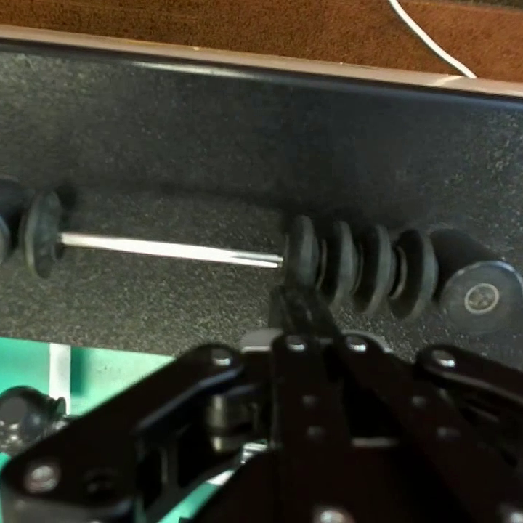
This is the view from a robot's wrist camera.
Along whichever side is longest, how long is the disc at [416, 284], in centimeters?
close to 3.0 cm
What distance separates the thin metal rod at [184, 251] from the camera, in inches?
About 7.8 in.
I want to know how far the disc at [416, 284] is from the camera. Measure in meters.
The depth is 0.174 m.
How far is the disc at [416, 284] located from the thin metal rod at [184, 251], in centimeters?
Estimated: 8.0 cm.
